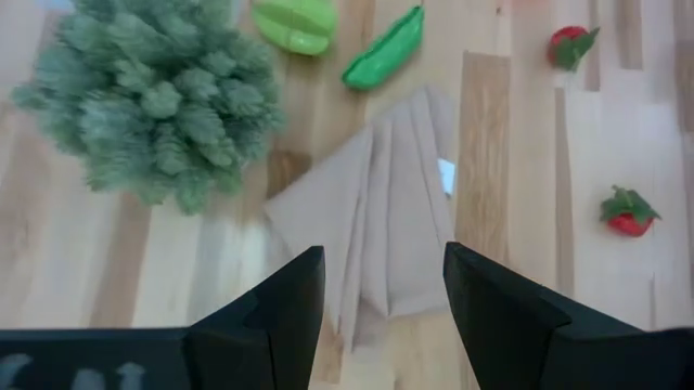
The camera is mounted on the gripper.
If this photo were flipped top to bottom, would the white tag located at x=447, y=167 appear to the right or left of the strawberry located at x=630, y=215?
left

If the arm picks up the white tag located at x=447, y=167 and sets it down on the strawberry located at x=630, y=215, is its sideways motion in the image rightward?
yes

